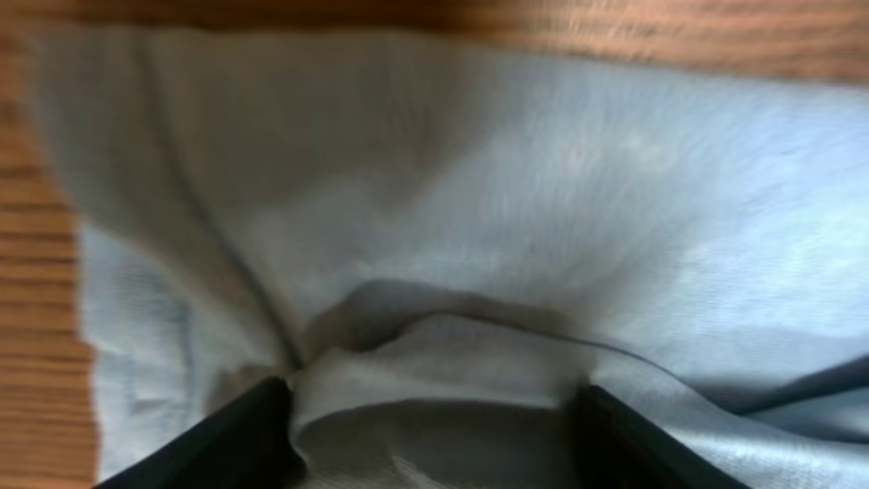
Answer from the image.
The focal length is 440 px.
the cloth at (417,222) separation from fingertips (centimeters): 3.9
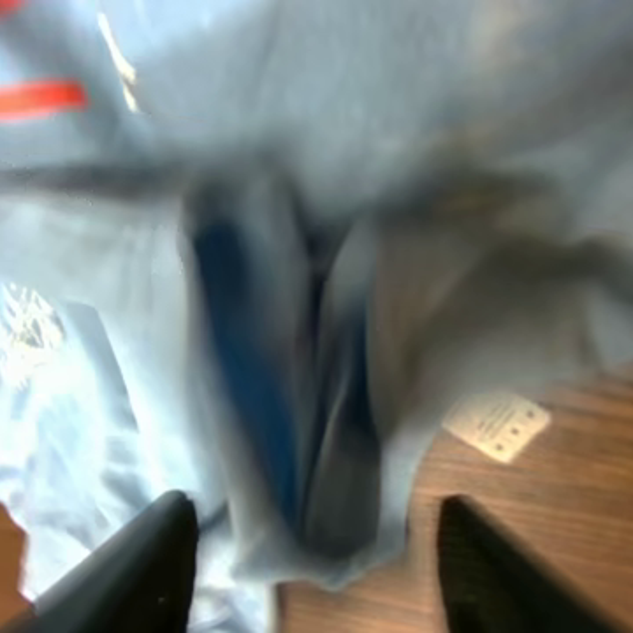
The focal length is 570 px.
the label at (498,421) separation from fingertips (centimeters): 10.1
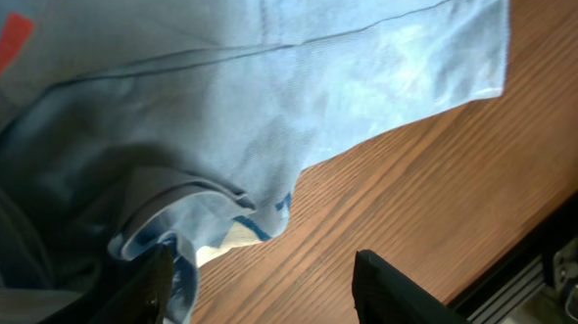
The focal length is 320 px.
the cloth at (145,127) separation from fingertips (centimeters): 7.4
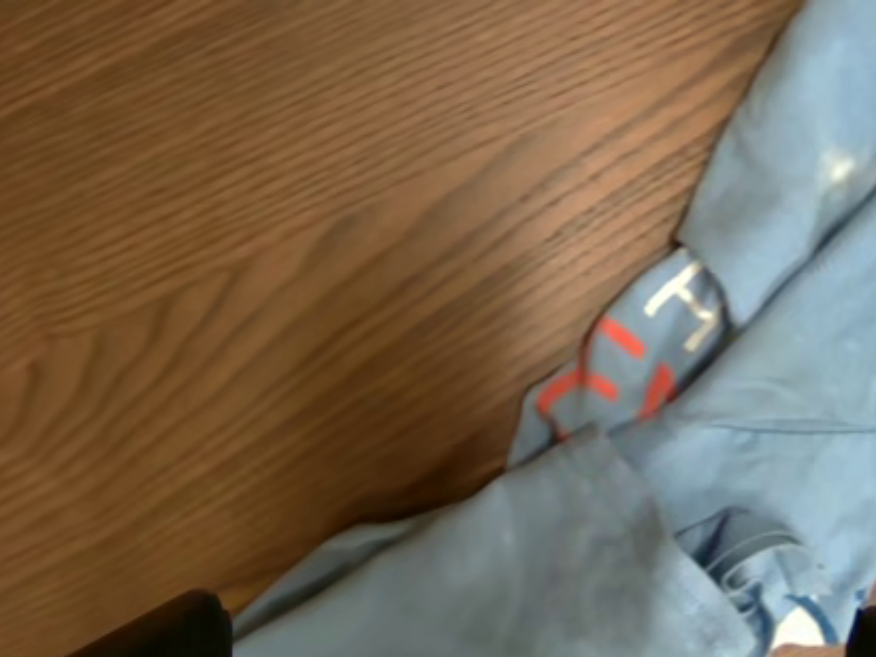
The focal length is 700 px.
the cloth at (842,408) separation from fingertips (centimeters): 23.1
